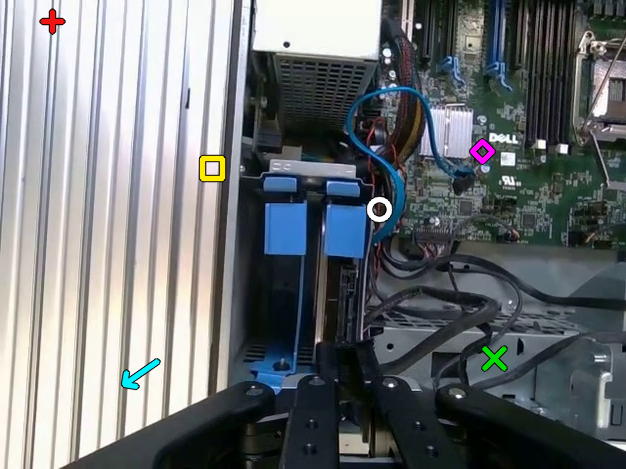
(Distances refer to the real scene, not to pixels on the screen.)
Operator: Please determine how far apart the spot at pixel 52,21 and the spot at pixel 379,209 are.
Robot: 32.6 cm
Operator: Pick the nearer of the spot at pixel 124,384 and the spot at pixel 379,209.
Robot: Closer: the spot at pixel 379,209
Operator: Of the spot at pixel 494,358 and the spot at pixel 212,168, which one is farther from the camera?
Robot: The farther one is the spot at pixel 212,168.
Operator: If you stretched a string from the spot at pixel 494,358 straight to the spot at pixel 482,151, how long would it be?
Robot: That's roughly 17.8 cm.
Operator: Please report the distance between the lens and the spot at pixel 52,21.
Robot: Its depth is about 33.1 cm.
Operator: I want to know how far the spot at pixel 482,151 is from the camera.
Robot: I'd say 33.9 cm.
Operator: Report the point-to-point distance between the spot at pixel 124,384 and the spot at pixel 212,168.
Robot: They're about 20.3 cm apart.
